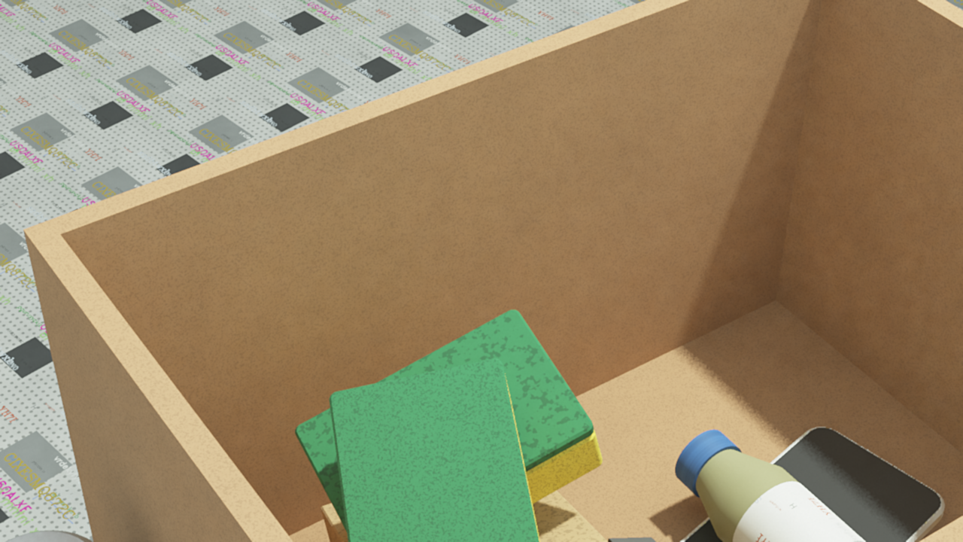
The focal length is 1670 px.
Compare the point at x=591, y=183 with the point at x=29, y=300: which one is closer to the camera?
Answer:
The point at x=591, y=183.
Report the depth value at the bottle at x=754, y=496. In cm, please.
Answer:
73.9 cm.
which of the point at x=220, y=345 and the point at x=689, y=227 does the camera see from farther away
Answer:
The point at x=689, y=227.
